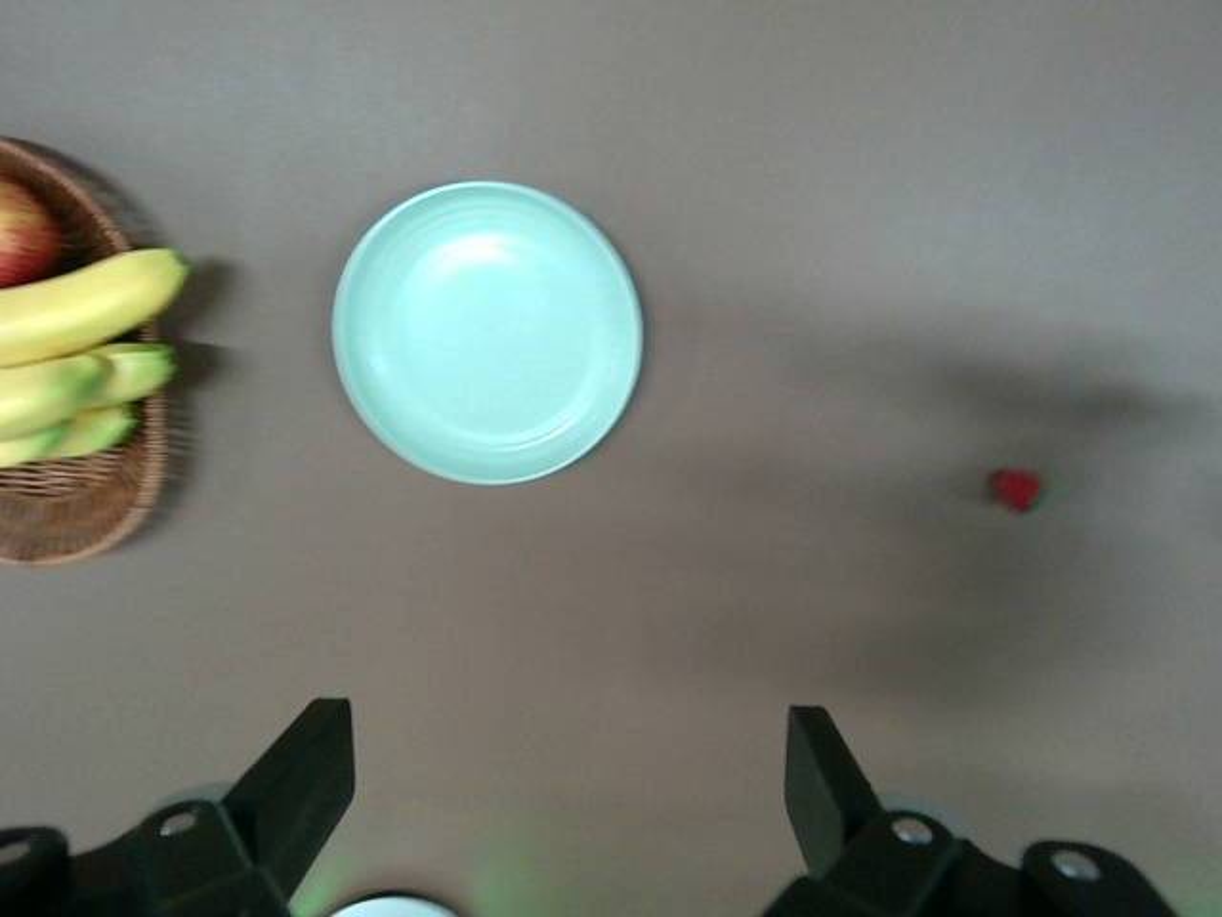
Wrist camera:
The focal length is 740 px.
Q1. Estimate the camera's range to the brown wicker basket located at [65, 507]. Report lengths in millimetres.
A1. about 525 millimetres

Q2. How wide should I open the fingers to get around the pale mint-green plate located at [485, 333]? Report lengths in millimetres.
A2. about 203 millimetres

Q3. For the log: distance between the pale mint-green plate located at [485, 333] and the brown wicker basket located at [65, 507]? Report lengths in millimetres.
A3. about 328 millimetres

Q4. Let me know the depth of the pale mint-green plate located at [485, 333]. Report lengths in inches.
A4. about 20.0 inches

